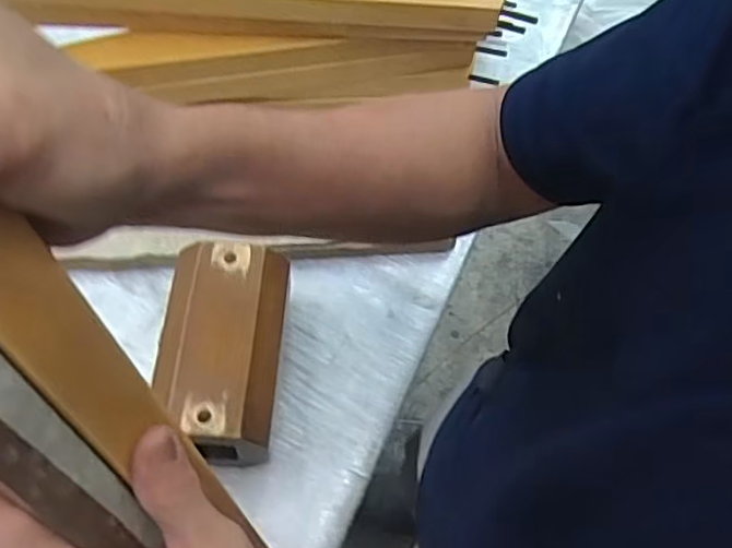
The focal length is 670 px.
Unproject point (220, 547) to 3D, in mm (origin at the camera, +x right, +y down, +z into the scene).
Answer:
(-55, 104, 254)

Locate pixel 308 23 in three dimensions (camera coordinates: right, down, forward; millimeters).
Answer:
(-56, -245, 655)

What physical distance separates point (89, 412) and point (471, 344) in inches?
52.42

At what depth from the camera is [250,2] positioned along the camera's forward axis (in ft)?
2.086

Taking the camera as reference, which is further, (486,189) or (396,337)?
(396,337)

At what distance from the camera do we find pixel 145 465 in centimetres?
24.1

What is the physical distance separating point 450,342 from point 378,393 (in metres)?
0.877

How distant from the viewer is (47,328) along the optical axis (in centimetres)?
20.3

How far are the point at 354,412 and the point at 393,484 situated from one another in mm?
772

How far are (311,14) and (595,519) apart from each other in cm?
52.8

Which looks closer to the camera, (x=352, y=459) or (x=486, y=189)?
(x=486, y=189)

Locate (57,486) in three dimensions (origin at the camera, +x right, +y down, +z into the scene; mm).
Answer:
(-101, 70, 220)

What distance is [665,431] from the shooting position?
0.820ft

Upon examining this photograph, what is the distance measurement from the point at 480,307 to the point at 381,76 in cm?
89.0

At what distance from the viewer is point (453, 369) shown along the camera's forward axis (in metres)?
1.472

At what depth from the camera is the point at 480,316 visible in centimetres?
155.0

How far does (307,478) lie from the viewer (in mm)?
594

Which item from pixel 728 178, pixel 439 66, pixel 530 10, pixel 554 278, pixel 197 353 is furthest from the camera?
pixel 530 10

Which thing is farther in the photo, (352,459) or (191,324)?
(352,459)

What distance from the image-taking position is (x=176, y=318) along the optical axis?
21.67 inches

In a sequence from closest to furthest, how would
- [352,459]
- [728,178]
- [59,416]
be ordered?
[59,416]
[728,178]
[352,459]

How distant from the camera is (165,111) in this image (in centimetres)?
20.8

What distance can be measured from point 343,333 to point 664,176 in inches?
16.70
